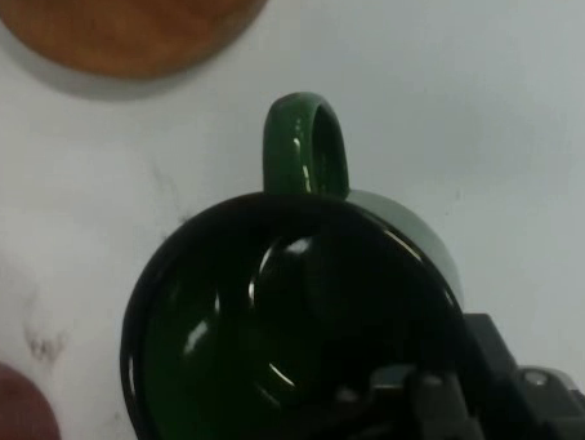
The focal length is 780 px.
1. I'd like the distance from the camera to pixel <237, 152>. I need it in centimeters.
36.0 centimeters
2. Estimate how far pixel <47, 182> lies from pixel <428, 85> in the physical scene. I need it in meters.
0.186 meters
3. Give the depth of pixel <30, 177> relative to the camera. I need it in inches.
15.1 inches
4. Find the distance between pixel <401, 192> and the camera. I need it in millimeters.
340 millimeters
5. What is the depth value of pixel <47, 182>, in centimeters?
38.0 centimeters
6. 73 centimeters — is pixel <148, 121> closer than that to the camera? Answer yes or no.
yes
